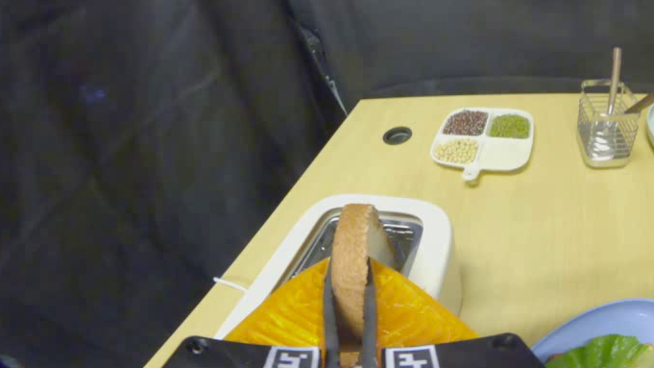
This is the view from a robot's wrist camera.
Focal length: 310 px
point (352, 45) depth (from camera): 74.1 centimeters
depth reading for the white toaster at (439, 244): 18.5 centimeters
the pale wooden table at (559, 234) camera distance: 31.1 centimeters
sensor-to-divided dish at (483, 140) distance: 46.8 centimeters
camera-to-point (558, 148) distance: 40.1 centimeters
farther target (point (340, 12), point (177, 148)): Point (340, 12)
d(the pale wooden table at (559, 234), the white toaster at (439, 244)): 25.2 centimeters
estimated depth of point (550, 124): 44.3 centimeters
